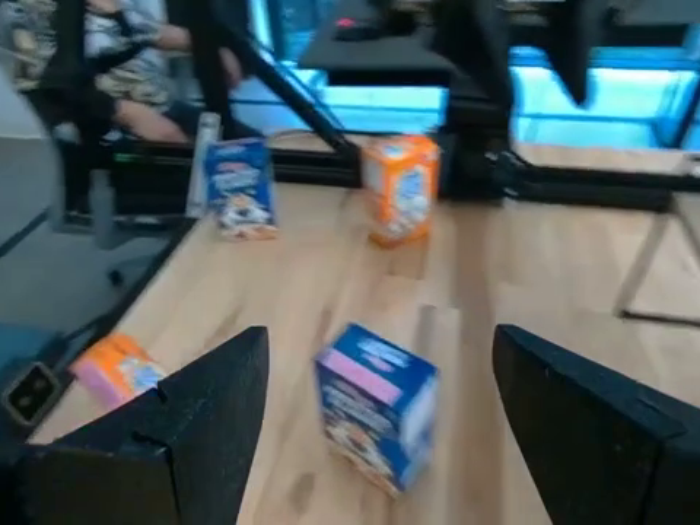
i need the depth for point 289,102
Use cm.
Roughly 64.5 centimeters
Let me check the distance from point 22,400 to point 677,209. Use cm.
Roughly 57.7 centimeters
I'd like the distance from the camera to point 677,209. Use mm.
Roughly 392 millimeters
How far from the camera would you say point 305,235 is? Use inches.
Roughly 24.6 inches
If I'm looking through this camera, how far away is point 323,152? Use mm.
Roughly 753 millimeters
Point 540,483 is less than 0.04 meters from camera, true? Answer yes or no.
No
